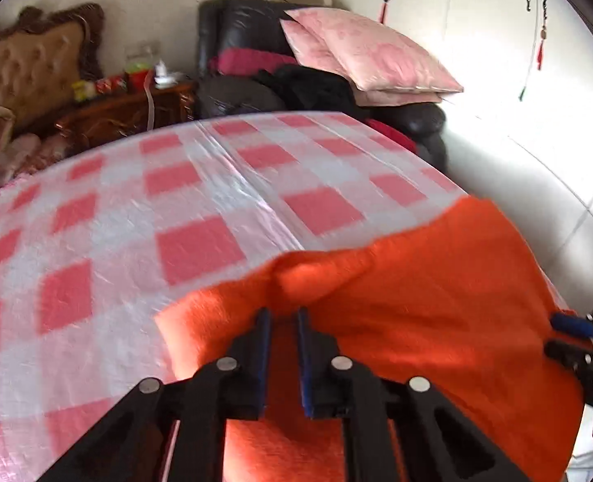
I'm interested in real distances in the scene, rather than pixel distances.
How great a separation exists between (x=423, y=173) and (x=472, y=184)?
33.45 inches

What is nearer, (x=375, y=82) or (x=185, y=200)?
(x=185, y=200)

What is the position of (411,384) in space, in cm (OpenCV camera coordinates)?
(3.7, 4.4, 6.4)

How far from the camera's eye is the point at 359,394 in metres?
0.060

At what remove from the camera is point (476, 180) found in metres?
0.837

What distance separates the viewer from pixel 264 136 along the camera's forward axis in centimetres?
27.2

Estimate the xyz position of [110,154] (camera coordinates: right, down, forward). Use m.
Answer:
(-0.208, -0.102, 0.220)

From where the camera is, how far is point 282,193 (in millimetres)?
183

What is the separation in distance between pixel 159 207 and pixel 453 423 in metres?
0.190

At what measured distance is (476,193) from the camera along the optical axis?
852mm

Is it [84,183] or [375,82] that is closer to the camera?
[84,183]

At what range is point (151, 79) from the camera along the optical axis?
0.790m

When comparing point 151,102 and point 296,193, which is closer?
point 296,193

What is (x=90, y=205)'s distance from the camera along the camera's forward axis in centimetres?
15.1

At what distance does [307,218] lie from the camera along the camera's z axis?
0.166 metres

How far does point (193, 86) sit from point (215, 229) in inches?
36.28

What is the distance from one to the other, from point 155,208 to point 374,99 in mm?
810

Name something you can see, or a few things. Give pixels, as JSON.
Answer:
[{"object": "pants", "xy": [428, 296]}]
